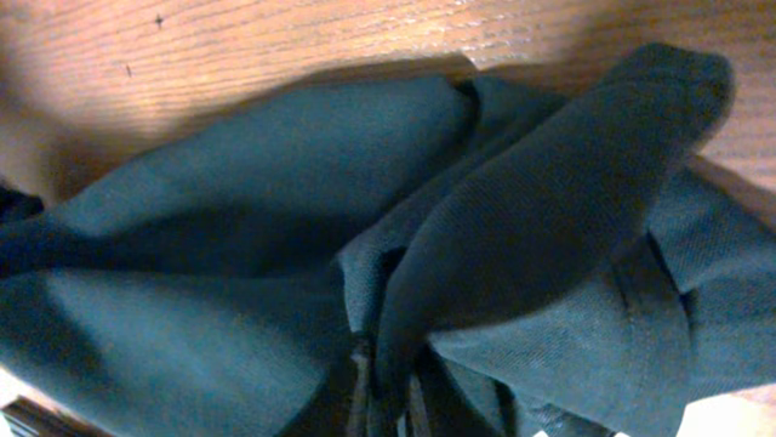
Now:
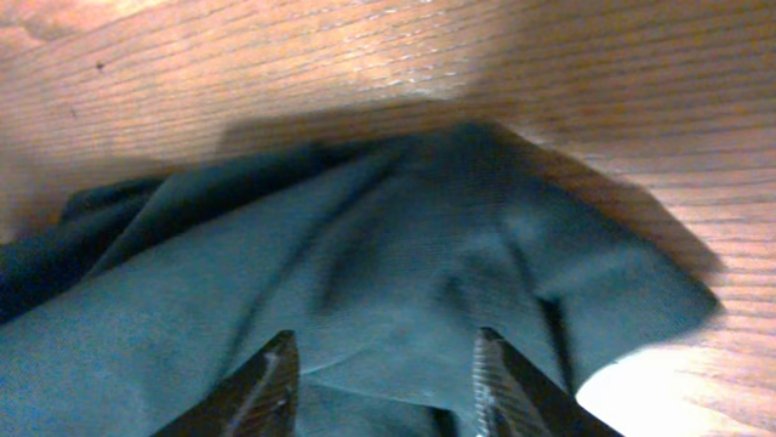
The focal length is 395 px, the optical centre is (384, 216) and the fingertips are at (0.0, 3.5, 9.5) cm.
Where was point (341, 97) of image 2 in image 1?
[424, 59]
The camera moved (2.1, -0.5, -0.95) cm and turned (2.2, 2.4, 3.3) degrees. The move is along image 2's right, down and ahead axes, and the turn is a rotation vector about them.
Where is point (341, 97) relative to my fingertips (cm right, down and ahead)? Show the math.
Match in image 1: (424, 59)
Lens distortion: small
Corrected for the turn = (424, 59) rotated by (-2.2, -2.4, -3.3) degrees = (398, 75)
Disparity in x = 398 − 341 = 57 px
Pixels from centre = 398 − 384 = 14 px
Depth = (focal length × move right − pixels from centre × move ahead) / disparity = (395 × 2.1 − 14 × (-0.95)) / 57 = (829.5 − (-13.3)) / 57 = 842.8 / 57 = 14.8 cm
Right of the camera = (x − centre x) × depth / focal length = (341 − 384) × 14.8 / 395 = -1.6 cm
Down from the camera = (y − centre y) × depth / focal length = (97 − 216) × 14.8 / 395 = -4.5 cm
Offset = (right, down, depth) − fingertips = (-1.6, -4.5, 14.8) − (0.0, 3.5, 9.5) = (-1.6, -8.0, 5.3) cm
Between the fingers? no
